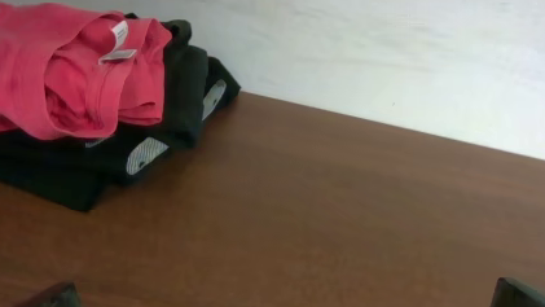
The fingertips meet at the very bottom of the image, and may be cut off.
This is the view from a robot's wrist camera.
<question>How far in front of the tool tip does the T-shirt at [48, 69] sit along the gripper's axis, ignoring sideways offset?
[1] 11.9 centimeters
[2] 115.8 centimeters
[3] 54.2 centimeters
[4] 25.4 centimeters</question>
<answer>[4] 25.4 centimeters</answer>
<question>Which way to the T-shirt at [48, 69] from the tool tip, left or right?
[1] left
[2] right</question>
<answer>[1] left</answer>
